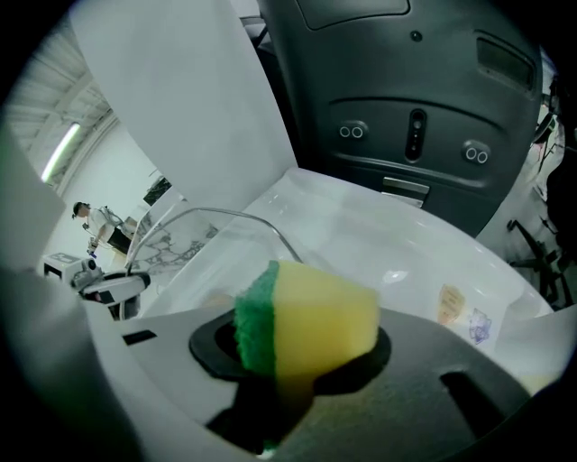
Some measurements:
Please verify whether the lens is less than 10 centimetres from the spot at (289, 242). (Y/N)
N
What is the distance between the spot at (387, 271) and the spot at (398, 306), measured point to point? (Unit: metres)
I get 0.040 metres.
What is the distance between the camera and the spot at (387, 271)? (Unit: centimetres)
12.9 centimetres.
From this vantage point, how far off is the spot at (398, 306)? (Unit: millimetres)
Its depth is about 107 millimetres.
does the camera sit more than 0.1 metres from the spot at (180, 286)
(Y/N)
Y
